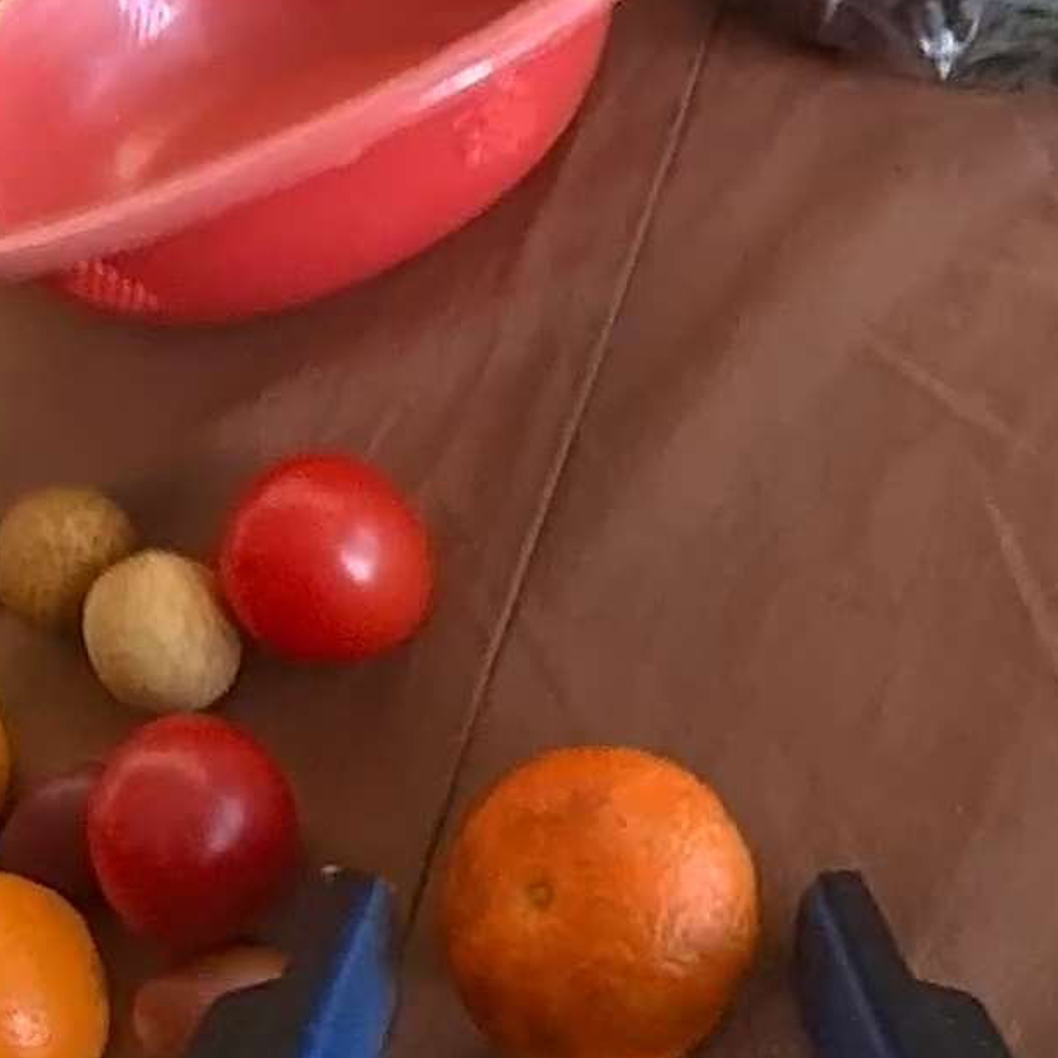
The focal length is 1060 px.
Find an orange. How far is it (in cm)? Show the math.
Position in the image: (599, 884)
Edges: (439, 913), (756, 913)
Apparent span = 756 - 439 = 317 px
Real span ~ 3.5 cm
Distance = focal length * real span / apparent span = 1060 * 3.5 / 317 = 11.7 cm
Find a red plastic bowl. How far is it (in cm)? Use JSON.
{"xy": [330, 44], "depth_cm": 25.5}
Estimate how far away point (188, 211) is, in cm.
13.8
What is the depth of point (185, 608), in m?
0.147
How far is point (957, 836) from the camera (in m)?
0.129
